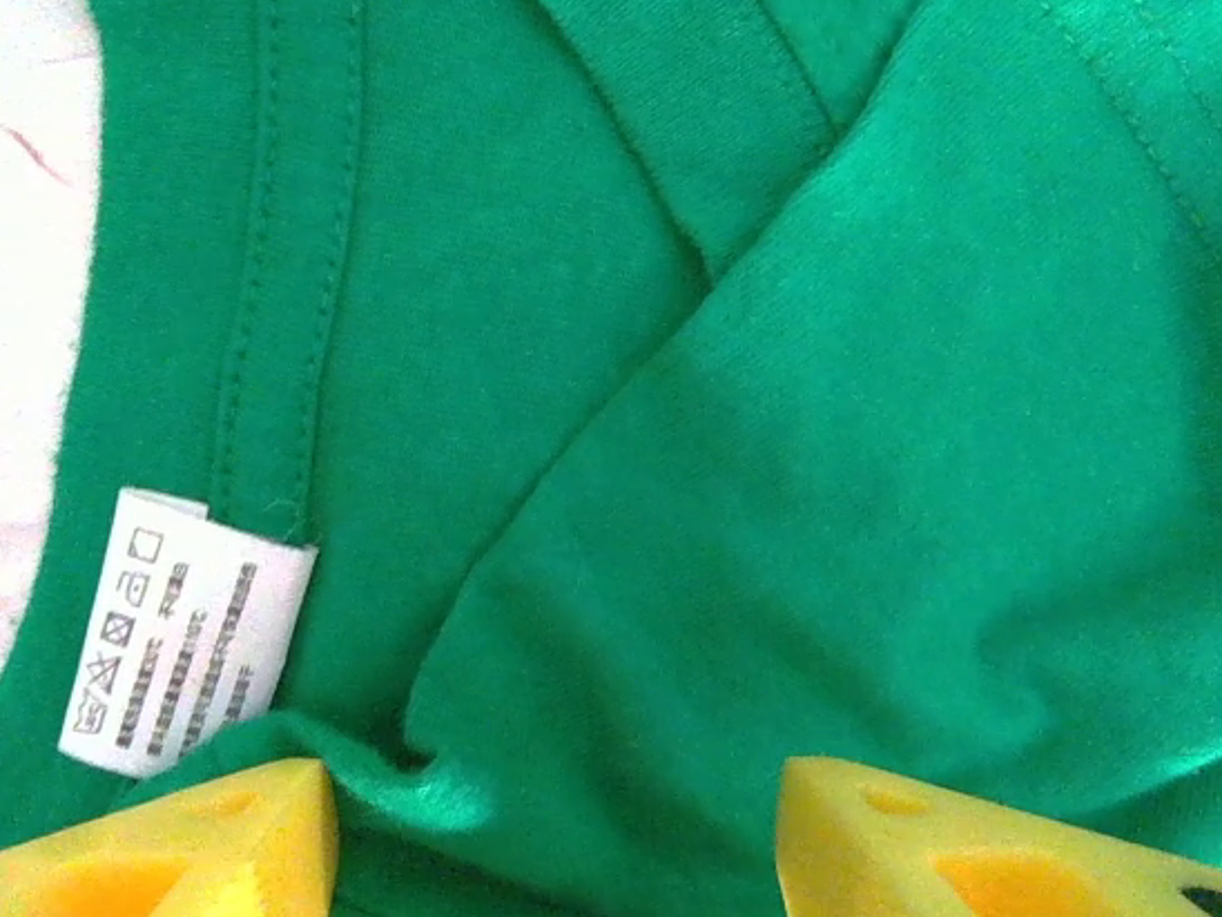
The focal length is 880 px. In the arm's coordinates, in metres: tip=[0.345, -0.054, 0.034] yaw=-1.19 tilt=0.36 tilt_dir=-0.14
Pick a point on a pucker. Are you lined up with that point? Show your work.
Pucker: pixel (429, 773)
Where the gripper would land: (545, 777)
Offset right in the image ≈ -0.013 m
Offset up in the image ≈ 0.002 m
Image right, in the arm's axes = (cos(yaw), sin(yaw)) = (cos(-1.19), sin(-1.19)) = (0.372, -0.928)
Image up, in the arm's axes = (-sin(yaw), cos(yaw)) = (0.928, 0.372)
Move = offset right * image right + offset up * image up = -0.013 * (0.372, -0.928) + 0.002 * (0.928, 0.372) = (-0.003, 0.013) m
Target = tip + move = (0.345, -0.054) + (-0.003, 0.013) = (0.342, -0.041) m
Length of the move = sqrt((-0.003)^2 + 0.013^2) = 0.013 m
Lined up (within 0.02 m)? 0.013 < 0.02, so yes
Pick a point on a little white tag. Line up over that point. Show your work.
Little white tag: pixel (186, 650)
Where the gripper would land: (545, 777)
Offset right in the image ≈ -0.039 m
Offset up in the image ≈ 0.016 m
Image right, in the arm's axes = (cos(yaw), sin(yaw)) = (cos(-1.19), sin(-1.19)) = (0.372, -0.928)
Image up, in the arm's axes = (-sin(yaw), cos(yaw)) = (0.928, 0.372)
Move = offset right * image right + offset up * image up = -0.039 * (0.372, -0.928) + 0.016 * (0.928, 0.372) = (0.000, 0.042) m
Target = tip + move = (0.345, -0.054) + (0.000, 0.042) = (0.345, -0.012) m
Length of the move = sqrt(0.000^2 + 0.042^2) = 0.042 m
Lined up to begin with (within 0.02 m)? 0.042 >= 0.02, so no
